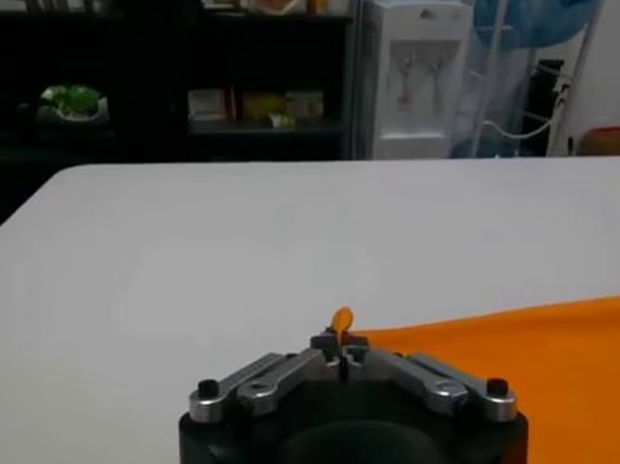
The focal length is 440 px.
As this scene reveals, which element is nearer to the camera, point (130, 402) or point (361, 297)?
point (130, 402)

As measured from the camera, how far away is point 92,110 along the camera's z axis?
1.518 m

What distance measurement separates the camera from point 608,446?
22.2cm

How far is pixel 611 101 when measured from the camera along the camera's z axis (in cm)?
197.1

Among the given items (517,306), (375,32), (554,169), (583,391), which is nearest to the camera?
(583,391)

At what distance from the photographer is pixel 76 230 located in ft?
1.170

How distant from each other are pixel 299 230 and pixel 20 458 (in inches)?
9.01

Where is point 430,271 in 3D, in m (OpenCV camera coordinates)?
(0.087, 0.028, 0.313)

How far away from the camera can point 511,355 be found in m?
0.255

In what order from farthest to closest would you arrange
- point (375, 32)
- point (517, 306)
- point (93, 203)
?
1. point (375, 32)
2. point (93, 203)
3. point (517, 306)

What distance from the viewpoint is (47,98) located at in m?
1.477

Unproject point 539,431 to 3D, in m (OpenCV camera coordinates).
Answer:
(0.122, 0.106, 0.227)

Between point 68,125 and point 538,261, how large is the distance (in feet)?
5.214

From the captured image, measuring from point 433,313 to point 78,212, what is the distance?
1.011 feet

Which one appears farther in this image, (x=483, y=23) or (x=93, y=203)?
(x=483, y=23)

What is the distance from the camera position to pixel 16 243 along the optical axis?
34.0 centimetres

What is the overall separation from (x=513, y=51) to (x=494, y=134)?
37.9 cm

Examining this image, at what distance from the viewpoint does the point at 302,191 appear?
0.419 meters

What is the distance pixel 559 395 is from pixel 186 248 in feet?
0.869

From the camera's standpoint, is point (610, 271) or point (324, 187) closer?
point (610, 271)

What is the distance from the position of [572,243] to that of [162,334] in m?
0.315

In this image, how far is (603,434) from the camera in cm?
22.6

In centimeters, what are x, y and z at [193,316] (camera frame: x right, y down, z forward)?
(-7.2, 5.2, 27.1)
